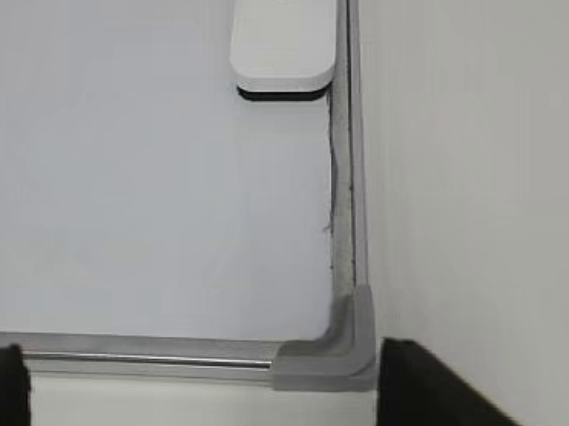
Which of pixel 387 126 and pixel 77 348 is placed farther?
pixel 387 126

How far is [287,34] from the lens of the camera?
1.460 ft

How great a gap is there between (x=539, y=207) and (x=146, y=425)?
22.7 cm

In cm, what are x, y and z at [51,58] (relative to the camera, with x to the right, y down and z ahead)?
(-15.0, -10.0, 47.8)

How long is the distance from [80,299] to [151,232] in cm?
5.2

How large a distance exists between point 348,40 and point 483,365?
0.221m

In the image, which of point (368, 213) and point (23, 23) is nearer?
point (368, 213)

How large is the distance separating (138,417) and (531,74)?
0.297m

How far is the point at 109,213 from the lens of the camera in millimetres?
406

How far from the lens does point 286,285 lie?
0.377 meters

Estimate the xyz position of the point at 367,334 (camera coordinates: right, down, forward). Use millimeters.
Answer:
(38, 56, 351)

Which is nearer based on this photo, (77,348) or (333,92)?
(77,348)

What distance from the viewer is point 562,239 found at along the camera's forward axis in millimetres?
394

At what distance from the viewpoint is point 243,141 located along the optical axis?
432 mm

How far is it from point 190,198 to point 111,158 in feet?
0.188

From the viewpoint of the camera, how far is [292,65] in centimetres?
43.3

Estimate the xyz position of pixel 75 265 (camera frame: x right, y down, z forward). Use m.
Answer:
(-0.110, 0.028, 0.387)

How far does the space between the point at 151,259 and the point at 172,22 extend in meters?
0.184

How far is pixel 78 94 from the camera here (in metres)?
0.459

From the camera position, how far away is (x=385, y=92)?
455 mm

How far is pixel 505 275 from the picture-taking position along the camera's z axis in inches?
15.08
